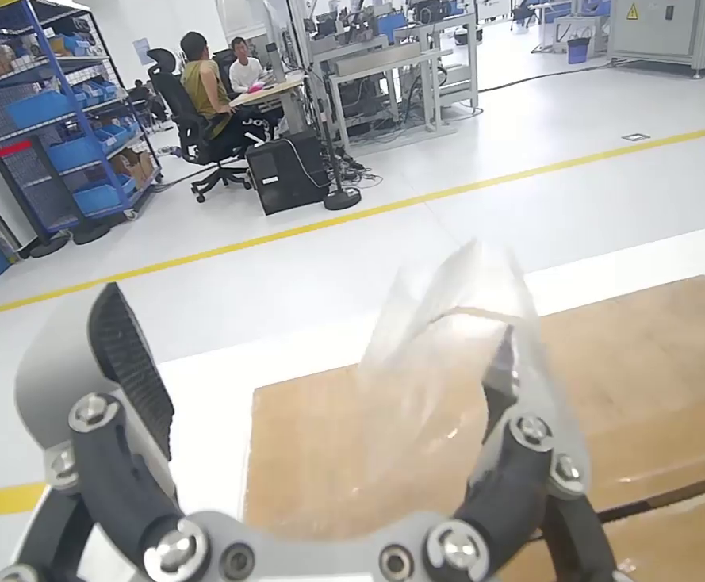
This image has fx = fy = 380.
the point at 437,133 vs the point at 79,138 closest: The point at 79,138
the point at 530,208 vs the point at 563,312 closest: The point at 563,312
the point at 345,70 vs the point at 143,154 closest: The point at 345,70
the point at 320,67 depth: 3.29 meters
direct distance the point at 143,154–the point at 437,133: 2.82 meters
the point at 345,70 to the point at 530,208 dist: 1.95 meters
